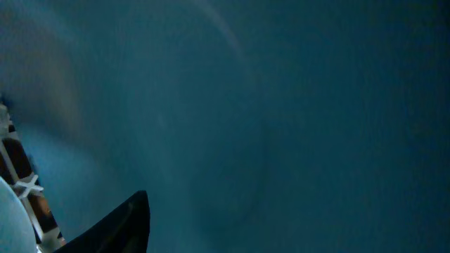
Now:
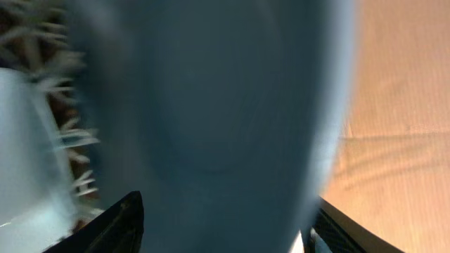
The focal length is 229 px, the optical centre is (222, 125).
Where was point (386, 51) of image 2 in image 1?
out of view
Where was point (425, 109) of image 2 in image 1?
out of view
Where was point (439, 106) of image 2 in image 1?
out of view
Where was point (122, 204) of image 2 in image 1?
on the gripper
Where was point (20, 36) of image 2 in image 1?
out of view
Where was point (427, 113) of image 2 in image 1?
out of view
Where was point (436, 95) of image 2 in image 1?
out of view
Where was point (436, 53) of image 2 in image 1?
out of view
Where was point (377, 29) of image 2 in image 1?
out of view
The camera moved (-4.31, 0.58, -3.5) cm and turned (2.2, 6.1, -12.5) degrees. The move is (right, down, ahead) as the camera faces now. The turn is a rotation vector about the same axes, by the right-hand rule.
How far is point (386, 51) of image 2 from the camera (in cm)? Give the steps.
Same point in image 1: out of view, so can't triangulate
Depth by eye ≈ 39.7 cm
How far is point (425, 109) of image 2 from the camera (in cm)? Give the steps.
Same point in image 1: out of view, so can't triangulate
Depth by eye ≈ 37.7 cm
